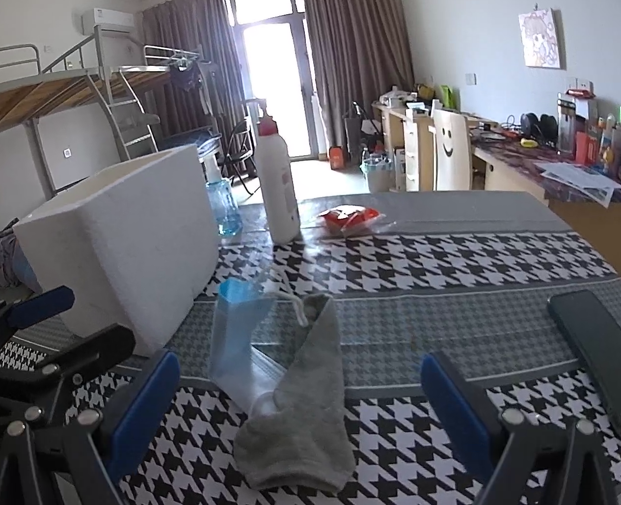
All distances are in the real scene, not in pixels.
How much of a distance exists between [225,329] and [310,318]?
87 millimetres

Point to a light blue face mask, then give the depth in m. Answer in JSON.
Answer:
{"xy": [235, 340], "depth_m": 0.213}

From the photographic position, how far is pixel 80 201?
18.3cm

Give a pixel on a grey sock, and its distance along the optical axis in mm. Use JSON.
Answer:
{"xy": [299, 405], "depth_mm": 177}

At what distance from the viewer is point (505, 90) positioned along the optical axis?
4.302 feet

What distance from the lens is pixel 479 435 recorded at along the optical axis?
60 mm

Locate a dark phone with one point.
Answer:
(602, 355)

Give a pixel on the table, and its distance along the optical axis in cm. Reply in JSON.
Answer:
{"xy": [446, 277], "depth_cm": 30.5}

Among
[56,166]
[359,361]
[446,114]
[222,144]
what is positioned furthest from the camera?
[222,144]

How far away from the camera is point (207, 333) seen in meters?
0.278

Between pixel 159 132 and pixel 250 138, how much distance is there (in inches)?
55.86

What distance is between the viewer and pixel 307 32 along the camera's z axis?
305.8 centimetres

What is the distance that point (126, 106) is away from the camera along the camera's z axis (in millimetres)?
1661

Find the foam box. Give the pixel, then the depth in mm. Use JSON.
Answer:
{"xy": [127, 247], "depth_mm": 217}

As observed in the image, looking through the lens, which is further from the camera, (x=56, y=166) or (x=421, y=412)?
(x=56, y=166)

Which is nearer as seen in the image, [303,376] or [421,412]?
[421,412]

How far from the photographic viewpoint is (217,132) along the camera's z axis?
3455 millimetres

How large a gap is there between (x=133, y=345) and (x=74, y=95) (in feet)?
8.912

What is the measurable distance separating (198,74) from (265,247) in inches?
118.06

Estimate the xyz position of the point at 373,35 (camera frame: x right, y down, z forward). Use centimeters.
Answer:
(78.8, -264.5, 289.7)

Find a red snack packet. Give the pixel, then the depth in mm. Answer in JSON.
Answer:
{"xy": [348, 220], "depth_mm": 405}

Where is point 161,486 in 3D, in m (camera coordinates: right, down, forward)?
(-0.102, 0.160, 0.141)

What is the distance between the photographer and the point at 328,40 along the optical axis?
9.769 feet
